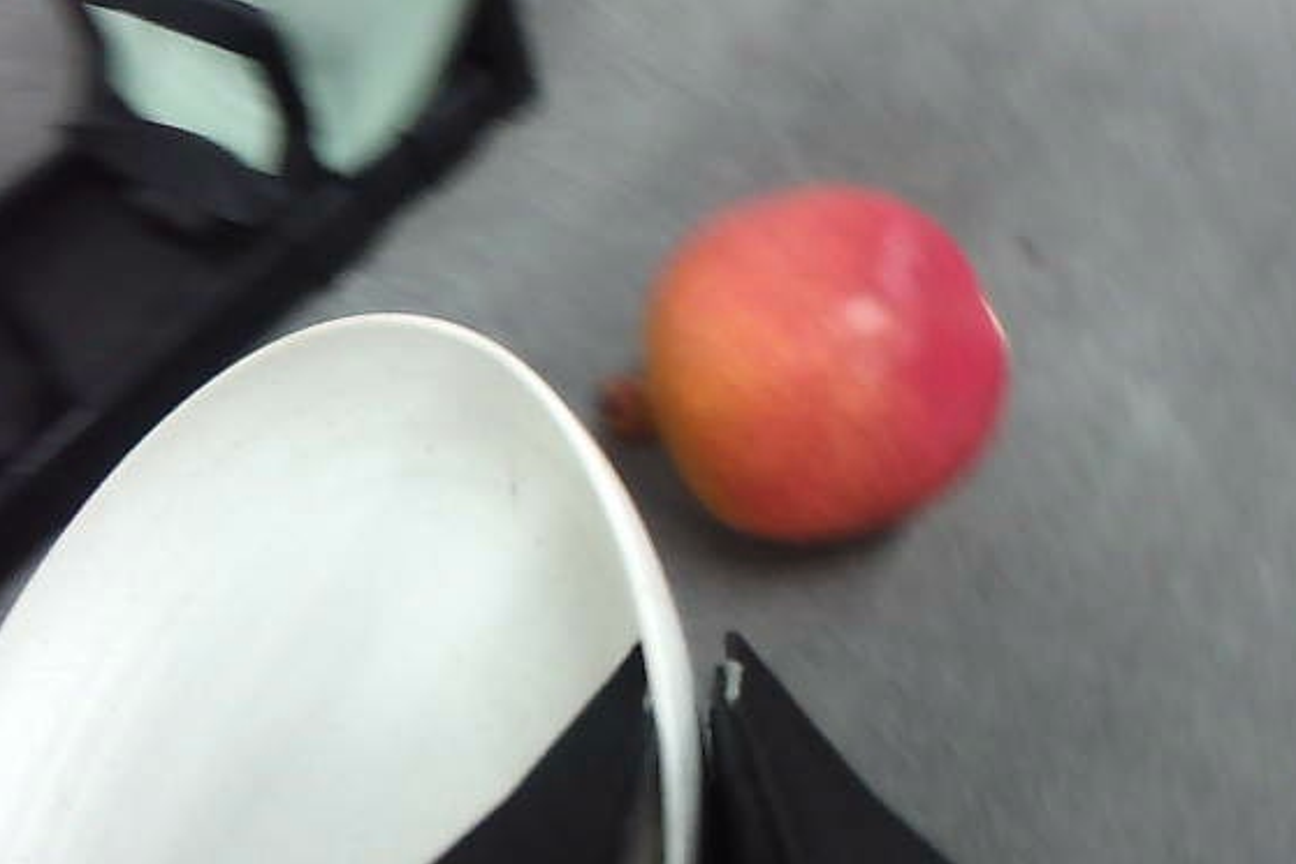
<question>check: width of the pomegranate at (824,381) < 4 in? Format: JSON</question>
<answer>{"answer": true}</answer>
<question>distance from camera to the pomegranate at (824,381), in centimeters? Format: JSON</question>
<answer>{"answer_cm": 20.0}</answer>
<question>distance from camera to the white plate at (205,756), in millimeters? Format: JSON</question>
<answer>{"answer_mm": 181}</answer>
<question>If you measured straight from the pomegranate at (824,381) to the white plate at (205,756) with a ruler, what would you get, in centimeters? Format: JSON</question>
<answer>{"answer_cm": 12.8}</answer>
